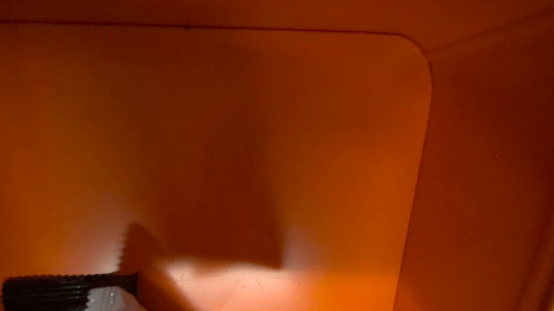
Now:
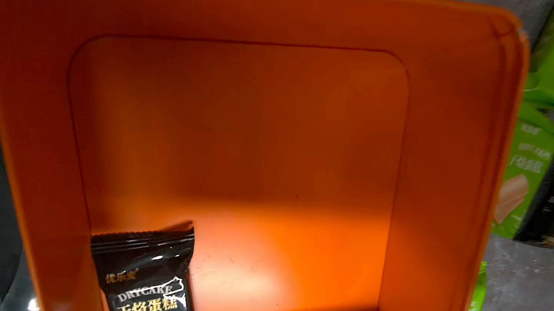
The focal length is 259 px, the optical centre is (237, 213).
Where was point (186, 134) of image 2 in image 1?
[119, 154]
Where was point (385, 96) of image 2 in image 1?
[397, 99]
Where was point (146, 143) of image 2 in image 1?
[66, 166]
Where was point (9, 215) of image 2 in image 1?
out of view
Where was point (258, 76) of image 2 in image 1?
[215, 74]
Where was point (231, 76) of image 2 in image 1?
[177, 75]
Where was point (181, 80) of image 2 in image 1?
[107, 82]
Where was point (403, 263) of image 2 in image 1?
out of view
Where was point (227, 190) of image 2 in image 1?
[179, 225]
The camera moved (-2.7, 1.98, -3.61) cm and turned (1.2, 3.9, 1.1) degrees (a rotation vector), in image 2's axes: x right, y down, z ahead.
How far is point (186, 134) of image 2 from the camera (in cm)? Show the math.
Same point in image 1: (119, 154)
Lens distortion: small
Without the rotation = (119, 154) rotated by (-1.2, -3.9, -1.1) degrees = (96, 160)
Shift in x = 96 - 186 = -90 px
Pixels from centre = 96 - 237 = -141 px
Depth = (focal length * move right - pixels from centre * move ahead) / shift = (259 * (-2.7) - (-141) * (-3.61)) / (-90) = (-699.3 - 509.01) / (-90) = -1208.31 / (-90) = 13.4 cm
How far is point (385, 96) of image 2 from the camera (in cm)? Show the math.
Same point in image 1: (397, 99)
Lens distortion: small, but non-square pixels can throw off triangulation
Estimated depth: about 15.1 cm
